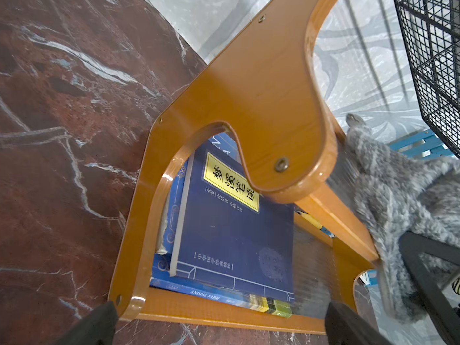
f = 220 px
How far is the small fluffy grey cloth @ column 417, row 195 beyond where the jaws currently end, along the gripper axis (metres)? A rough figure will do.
0.09 metres
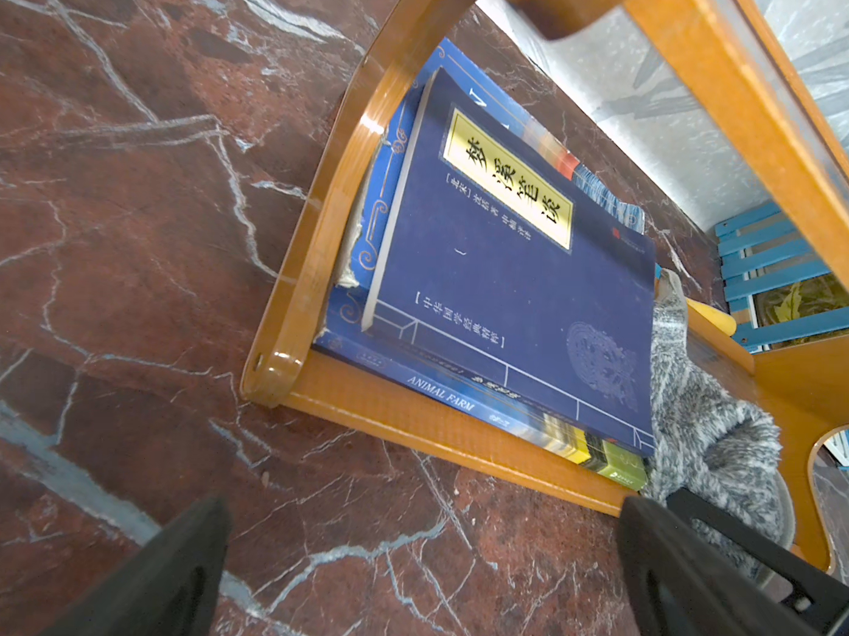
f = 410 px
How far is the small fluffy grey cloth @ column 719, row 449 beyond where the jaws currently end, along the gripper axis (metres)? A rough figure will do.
0.13 metres
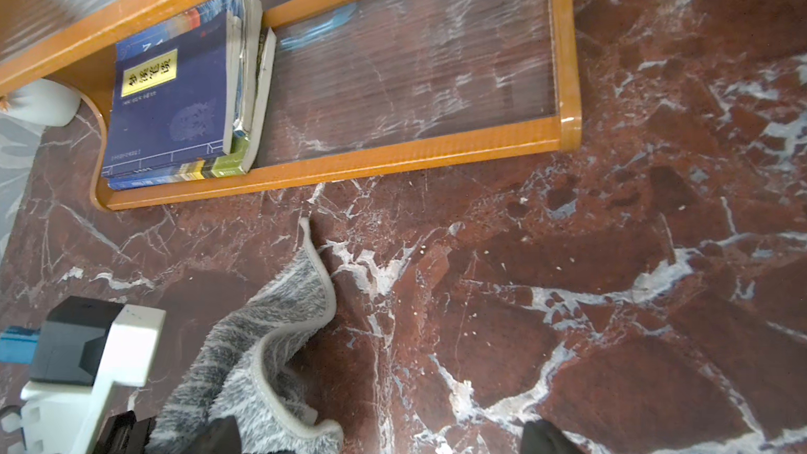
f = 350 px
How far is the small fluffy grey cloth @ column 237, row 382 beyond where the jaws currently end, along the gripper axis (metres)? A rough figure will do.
0.09 metres
